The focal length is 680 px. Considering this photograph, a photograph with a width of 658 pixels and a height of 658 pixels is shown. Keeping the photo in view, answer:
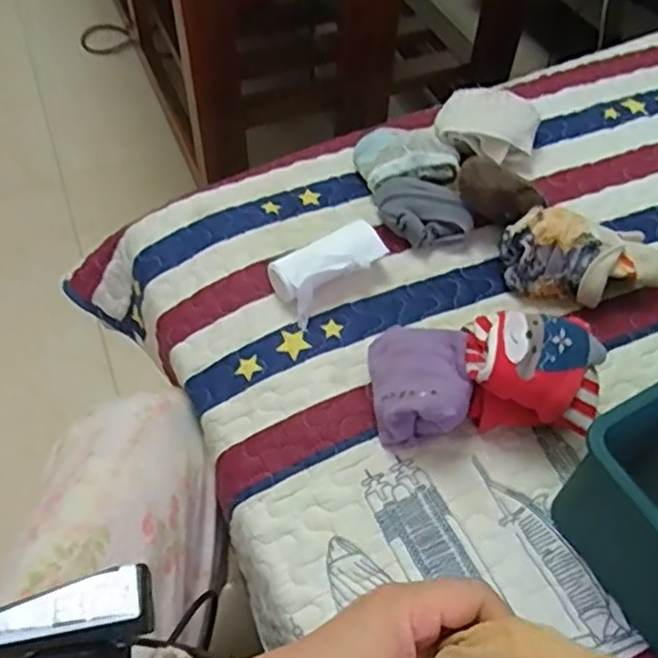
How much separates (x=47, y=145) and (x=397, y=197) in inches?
36.76

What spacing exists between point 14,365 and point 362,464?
74.5 cm

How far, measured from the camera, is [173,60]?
4.594 feet

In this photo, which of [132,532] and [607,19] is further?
[607,19]

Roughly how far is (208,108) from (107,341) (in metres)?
0.39

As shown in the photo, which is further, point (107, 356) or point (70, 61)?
point (70, 61)

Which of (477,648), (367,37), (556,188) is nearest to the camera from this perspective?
(477,648)

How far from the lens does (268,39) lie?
1.27m

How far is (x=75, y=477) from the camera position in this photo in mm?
501

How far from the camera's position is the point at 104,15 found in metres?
1.57

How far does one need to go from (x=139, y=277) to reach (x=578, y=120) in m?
0.46

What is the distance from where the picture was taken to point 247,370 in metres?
0.52

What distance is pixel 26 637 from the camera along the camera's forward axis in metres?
0.27

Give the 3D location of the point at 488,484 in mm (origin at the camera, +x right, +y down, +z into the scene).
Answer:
(107, 105, 456)

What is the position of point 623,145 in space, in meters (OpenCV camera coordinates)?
(0.288, -0.179, 0.661)

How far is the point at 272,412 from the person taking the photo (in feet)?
1.64

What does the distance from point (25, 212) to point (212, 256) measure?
82.0 centimetres

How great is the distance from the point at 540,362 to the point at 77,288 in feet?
1.44

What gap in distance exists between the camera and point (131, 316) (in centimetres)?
65.3

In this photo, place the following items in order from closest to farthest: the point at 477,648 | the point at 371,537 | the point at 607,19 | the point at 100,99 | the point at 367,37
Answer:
the point at 477,648, the point at 371,537, the point at 367,37, the point at 607,19, the point at 100,99

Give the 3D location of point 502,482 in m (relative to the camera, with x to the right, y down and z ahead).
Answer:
(0.117, 0.104, 0.458)

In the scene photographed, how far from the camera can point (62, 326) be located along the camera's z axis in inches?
41.08

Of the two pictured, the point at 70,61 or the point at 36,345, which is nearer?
the point at 36,345
